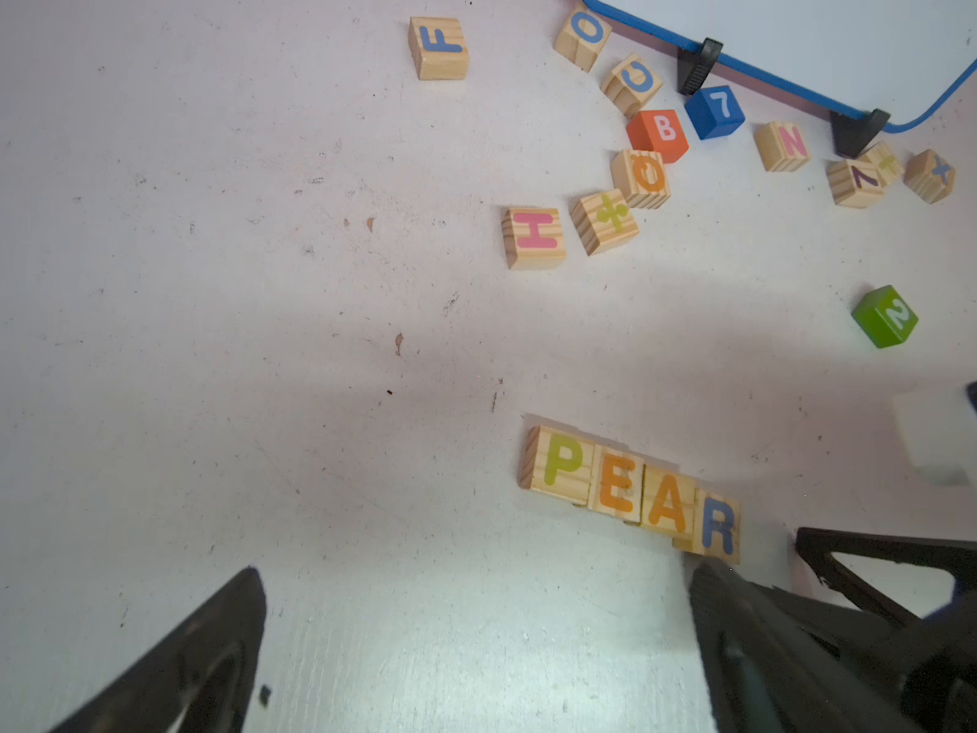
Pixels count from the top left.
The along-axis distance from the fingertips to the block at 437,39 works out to twenty-three centimetres.
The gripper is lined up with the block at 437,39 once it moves one centimetre to the left and fourteen centimetres up.
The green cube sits twenty-eight centimetres from the camera.
